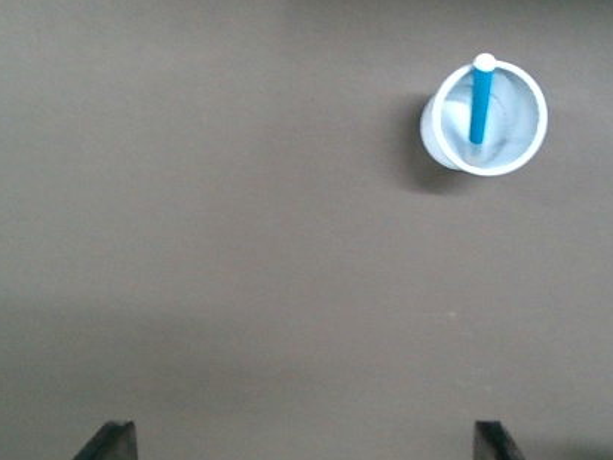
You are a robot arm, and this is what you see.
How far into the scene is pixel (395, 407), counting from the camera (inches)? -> 22.8
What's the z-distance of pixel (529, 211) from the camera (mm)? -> 547
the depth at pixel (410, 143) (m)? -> 0.547
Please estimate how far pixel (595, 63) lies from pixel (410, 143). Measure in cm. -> 18.9
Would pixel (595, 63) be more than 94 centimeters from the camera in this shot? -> Nope
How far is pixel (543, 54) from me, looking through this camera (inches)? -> 20.8
